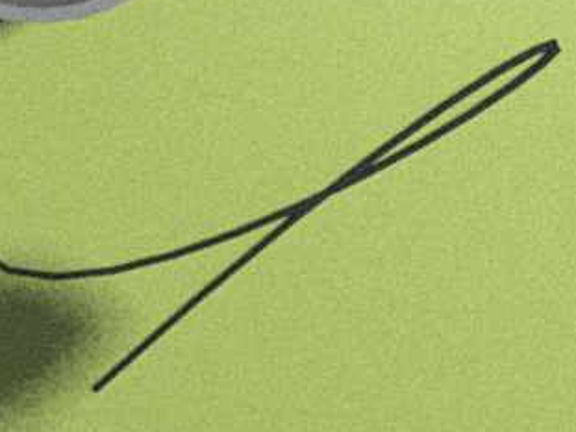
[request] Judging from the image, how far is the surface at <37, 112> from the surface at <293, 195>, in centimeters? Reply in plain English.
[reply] The distance of the surface at <37, 112> from the surface at <293, 195> is about 9 cm.
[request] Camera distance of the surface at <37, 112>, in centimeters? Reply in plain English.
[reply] Along the camera's viewing axis, the surface at <37, 112> is 28 cm out.
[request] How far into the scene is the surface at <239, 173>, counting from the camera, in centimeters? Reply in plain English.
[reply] The distance between the lens and the surface at <239, 173> is 30 cm.
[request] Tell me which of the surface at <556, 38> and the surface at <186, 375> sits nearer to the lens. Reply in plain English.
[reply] Looking at the surface at <556, 38> and the surface at <186, 375>, what sits nearer the lens is the surface at <556, 38>.
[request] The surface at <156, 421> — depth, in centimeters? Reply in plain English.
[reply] The camera sees the surface at <156, 421> at a depth of 34 cm.
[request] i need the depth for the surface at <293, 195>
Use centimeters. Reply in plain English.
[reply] The surface at <293, 195> appears at a camera distance of 31 cm.
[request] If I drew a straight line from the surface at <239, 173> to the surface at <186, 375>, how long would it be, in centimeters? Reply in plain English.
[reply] The surface at <239, 173> and the surface at <186, 375> are 9 cm apart.
